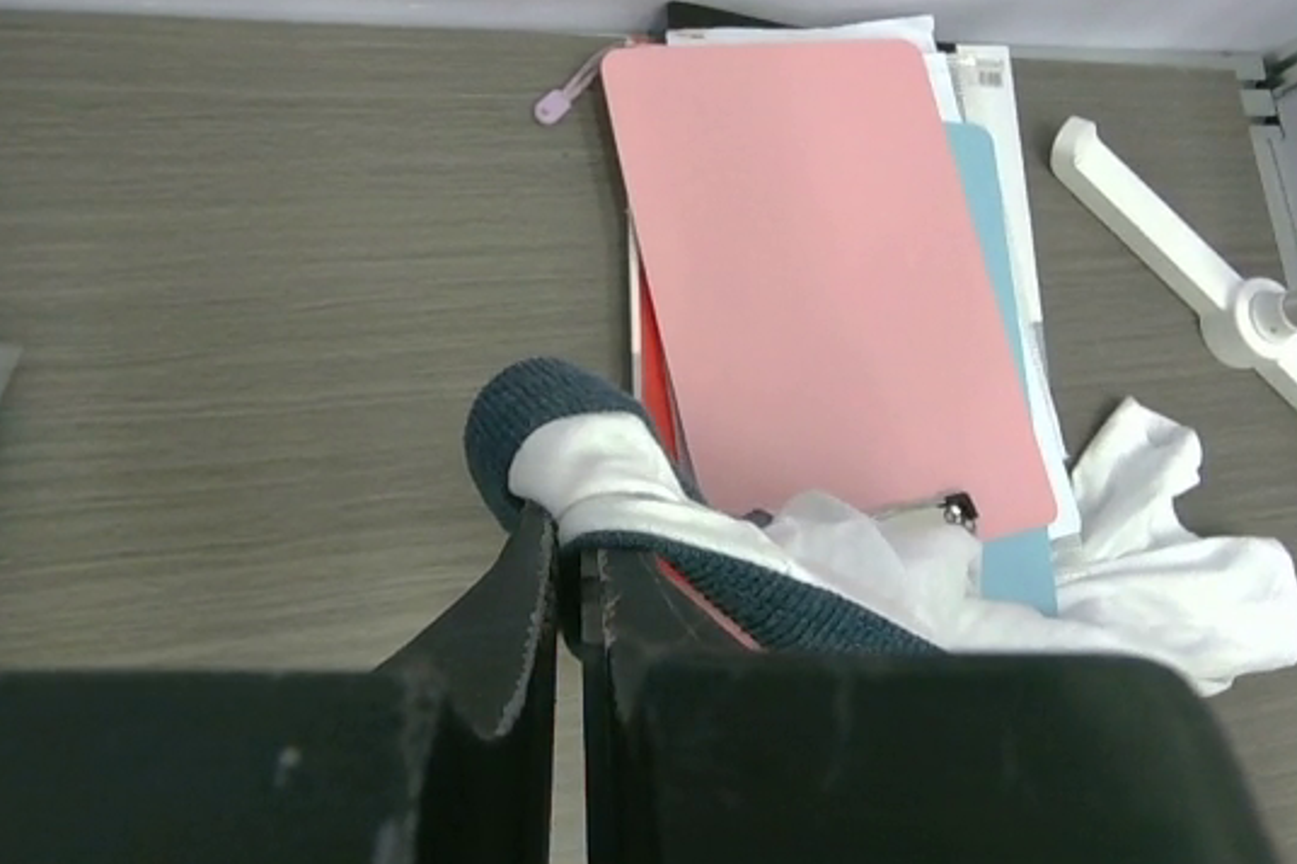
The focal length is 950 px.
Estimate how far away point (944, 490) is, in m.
0.532
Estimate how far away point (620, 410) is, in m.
0.157
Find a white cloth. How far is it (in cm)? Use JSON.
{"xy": [1213, 606], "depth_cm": 53.3}
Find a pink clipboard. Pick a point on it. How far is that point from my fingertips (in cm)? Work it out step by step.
Where the fingertips would meet: at (578, 508), depth: about 14.9 cm
Pink clipboard: at (831, 327), depth: about 53.4 cm
Forward = object depth - fingertip depth = 53.4 - 14.9 = 38.5 cm
Right of the fingertips: about 13.3 cm
Down from the fingertips: about -5.4 cm
Distance = sqrt(forward^2 + right^2 + down^2) = sqrt(38.5^2 + 13.3^2 + (-5.4)^2) = 41.1 cm
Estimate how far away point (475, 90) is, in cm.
53.0
